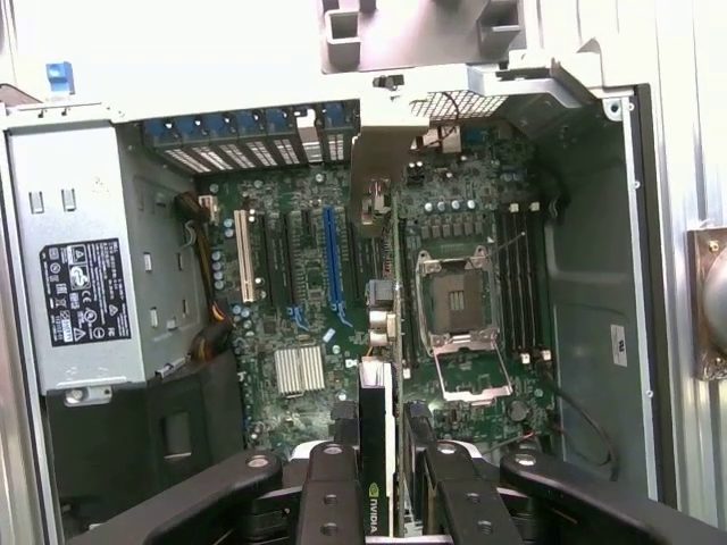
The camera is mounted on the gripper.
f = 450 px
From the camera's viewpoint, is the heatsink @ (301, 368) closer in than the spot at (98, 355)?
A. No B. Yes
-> A
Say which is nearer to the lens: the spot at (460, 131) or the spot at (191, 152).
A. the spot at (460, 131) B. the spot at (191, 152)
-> B
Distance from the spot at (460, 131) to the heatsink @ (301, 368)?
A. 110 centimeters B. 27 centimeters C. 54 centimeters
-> B
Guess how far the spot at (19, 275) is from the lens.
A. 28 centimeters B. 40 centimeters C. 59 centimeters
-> A
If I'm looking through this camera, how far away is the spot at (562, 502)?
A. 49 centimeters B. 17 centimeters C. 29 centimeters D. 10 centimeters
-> D
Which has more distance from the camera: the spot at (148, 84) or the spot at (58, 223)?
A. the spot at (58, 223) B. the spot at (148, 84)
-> B
